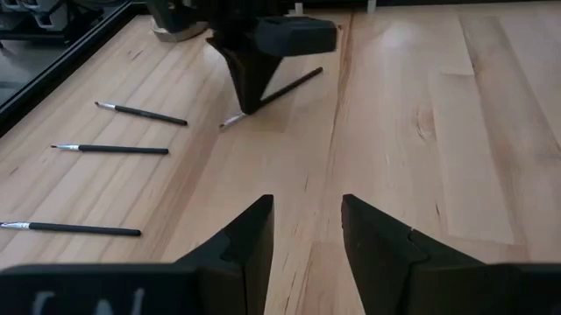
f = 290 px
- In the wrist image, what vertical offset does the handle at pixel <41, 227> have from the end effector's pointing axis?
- down: 83 millimeters
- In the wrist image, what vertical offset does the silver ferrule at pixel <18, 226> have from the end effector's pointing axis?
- down: 85 millimeters
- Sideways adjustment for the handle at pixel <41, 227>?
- left: 221 millimeters
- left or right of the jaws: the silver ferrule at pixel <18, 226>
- left
